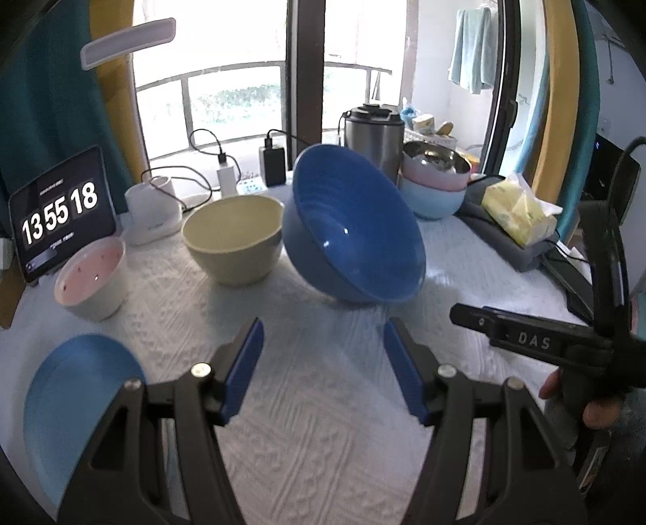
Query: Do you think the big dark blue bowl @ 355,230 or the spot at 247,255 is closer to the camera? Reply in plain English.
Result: It's the spot at 247,255.
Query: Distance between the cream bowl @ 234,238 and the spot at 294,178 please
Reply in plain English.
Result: Around 16.5 centimeters, point to point.
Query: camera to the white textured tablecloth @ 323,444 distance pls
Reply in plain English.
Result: 14.4 centimeters or so.
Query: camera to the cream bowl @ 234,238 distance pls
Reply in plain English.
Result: 30.4 centimeters or so.
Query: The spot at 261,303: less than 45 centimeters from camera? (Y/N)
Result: Y
